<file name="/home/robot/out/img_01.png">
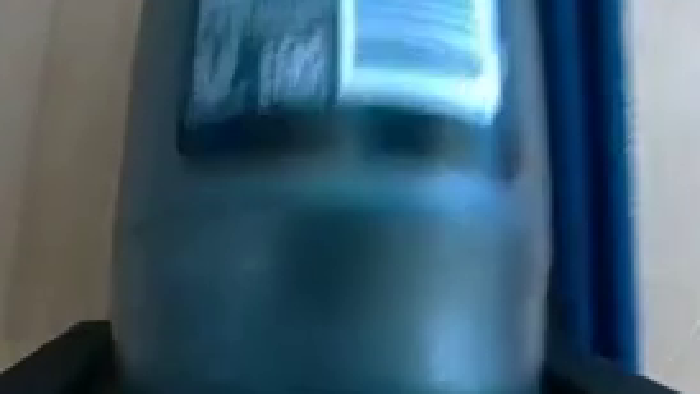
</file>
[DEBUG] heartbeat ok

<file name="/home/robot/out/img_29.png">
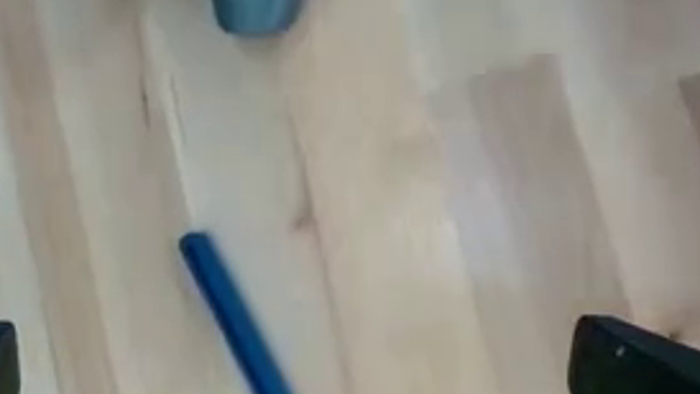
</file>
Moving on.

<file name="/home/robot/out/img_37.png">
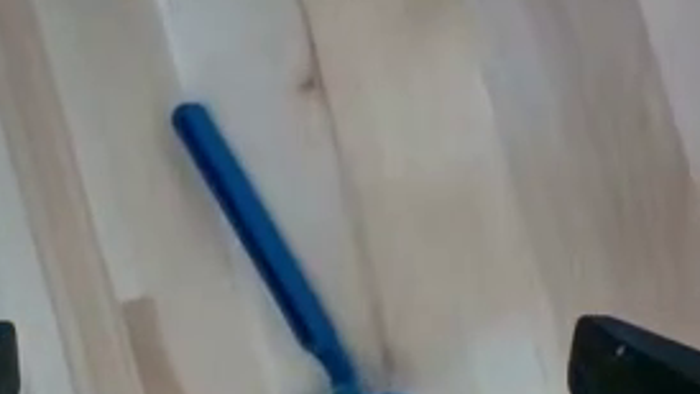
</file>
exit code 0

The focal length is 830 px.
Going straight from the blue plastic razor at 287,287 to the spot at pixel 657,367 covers 0.17 metres.
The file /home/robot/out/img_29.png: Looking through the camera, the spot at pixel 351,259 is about 0.28 metres away.
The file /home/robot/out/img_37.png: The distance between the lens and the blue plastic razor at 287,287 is 0.25 metres.
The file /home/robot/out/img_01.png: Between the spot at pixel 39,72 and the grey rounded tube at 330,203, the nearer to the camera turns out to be the grey rounded tube at 330,203.
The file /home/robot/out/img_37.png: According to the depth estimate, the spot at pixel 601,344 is 0.11 metres from the camera.
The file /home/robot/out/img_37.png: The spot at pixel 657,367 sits 0.09 metres from the camera.
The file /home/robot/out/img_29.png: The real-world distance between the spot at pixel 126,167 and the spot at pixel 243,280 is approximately 0.06 metres.
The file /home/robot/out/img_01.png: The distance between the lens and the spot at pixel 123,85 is 0.10 metres.
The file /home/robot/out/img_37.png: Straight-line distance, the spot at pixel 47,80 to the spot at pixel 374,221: 0.12 metres.
